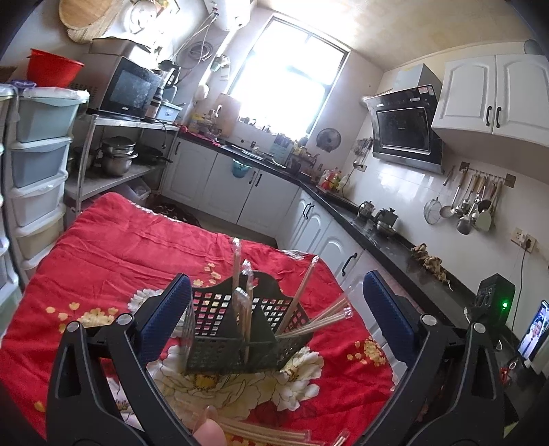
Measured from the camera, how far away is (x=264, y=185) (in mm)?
1938

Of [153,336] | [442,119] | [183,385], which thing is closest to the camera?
[153,336]

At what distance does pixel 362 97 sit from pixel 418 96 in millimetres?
1488

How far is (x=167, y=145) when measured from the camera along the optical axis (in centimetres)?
165.2

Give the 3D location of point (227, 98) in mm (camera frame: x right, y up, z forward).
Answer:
(-520, 1350, 2067)

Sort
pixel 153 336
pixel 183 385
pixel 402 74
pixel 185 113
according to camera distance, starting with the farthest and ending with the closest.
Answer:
1. pixel 185 113
2. pixel 402 74
3. pixel 183 385
4. pixel 153 336

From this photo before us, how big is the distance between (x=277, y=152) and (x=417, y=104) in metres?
1.608

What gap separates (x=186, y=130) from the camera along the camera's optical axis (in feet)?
5.503

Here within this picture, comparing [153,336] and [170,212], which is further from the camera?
[170,212]

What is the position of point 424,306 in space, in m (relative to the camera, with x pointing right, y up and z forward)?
(0.441, -0.255, 0.463)

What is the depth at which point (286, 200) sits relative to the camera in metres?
2.018

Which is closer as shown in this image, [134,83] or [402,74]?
[134,83]

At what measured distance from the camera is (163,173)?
1735 millimetres

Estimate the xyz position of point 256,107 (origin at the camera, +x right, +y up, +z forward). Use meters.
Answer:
(-0.207, 1.311, 2.258)

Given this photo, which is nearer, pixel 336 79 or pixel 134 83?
pixel 134 83

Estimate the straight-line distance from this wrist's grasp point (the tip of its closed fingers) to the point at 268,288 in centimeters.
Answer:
18.3

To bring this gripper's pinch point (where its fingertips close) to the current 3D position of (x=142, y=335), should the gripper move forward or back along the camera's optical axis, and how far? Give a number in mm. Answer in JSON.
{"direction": "back", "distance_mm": 72}

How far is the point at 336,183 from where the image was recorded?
2170 millimetres

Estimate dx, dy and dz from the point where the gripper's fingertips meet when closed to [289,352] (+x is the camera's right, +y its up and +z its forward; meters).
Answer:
(0.024, -0.173, 0.152)

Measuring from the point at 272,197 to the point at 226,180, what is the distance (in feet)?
1.518

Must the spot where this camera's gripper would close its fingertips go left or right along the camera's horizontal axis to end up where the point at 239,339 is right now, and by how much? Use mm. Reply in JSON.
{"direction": "left", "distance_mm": 41}

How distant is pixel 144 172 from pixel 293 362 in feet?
4.958

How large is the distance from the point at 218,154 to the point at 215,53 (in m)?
1.142

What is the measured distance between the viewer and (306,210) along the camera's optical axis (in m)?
1.650

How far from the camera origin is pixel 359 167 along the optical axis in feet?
6.967

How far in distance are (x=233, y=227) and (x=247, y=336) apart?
6.246 feet

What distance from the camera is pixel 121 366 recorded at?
3.9 centimetres
